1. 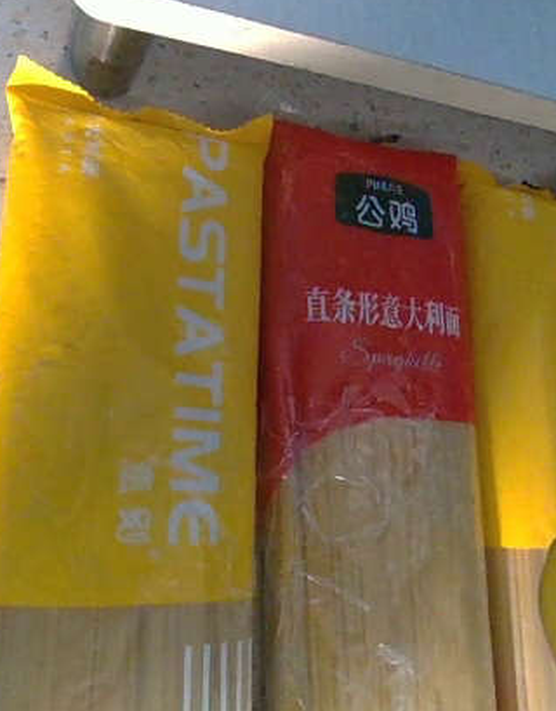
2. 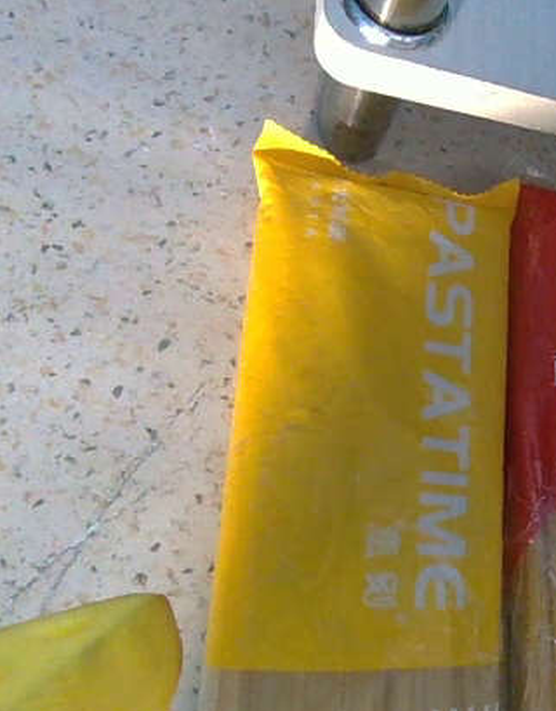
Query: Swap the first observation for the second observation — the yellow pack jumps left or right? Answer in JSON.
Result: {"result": "right"}
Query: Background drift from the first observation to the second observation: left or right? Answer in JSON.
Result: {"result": "right"}
